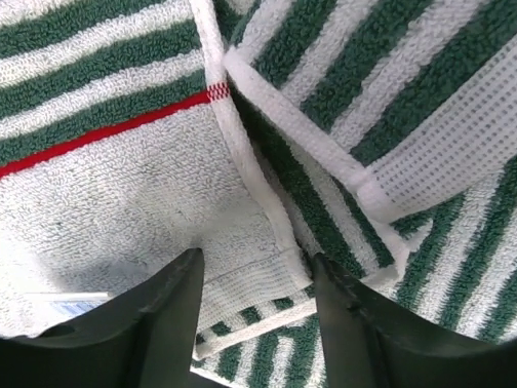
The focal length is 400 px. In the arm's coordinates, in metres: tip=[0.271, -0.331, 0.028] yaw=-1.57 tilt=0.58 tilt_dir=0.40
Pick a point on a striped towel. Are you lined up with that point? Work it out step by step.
Striped towel: at (412, 97)
Where the gripper would land: (257, 265)
Offset right in the image ≈ 0.044 m
Offset up in the image ≈ 0.063 m
Image right, in the arm's axes = (cos(yaw), sin(yaw)) = (cos(-1.57), sin(-1.57)) = (0.001, -1.000)
Image up, in the arm's axes = (-sin(yaw), cos(yaw)) = (1.000, 0.001)
Move = offset right · image right + offset up · image up = 0.044 · (0.001, -1.000) + 0.063 · (1.000, 0.001) = (0.063, -0.044) m
Goal = tip + move = (0.271, -0.331) + (0.063, -0.044) = (0.334, -0.375) m
Distance to move = √(0.063² + (-0.044)²) = 0.077 m
Lined up (within 0.02 m)? 0.077 ≥ 0.02, so no
